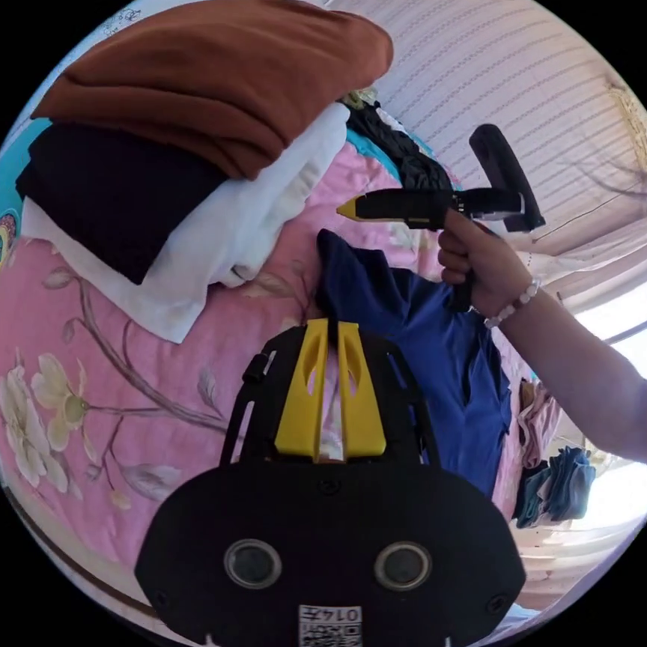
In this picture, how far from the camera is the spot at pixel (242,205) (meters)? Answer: 0.122
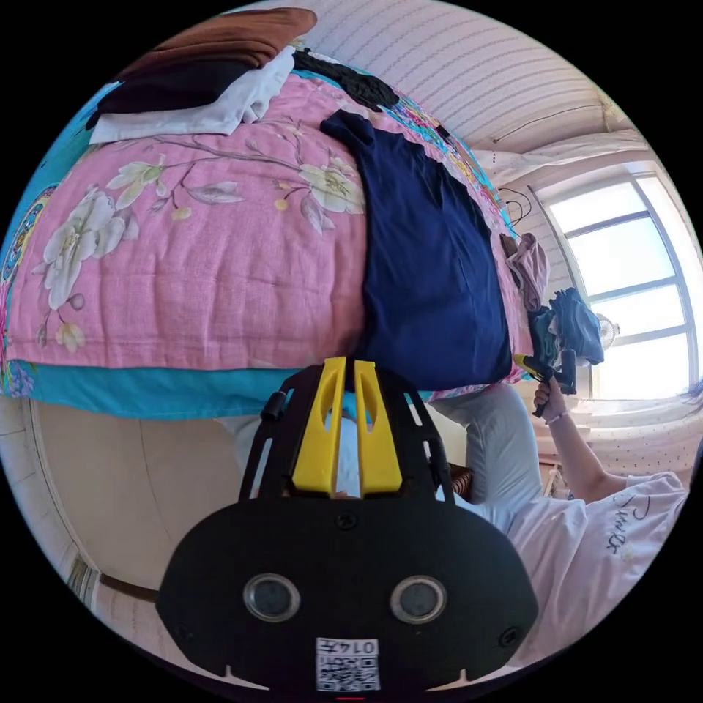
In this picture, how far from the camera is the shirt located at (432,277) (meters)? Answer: 0.281
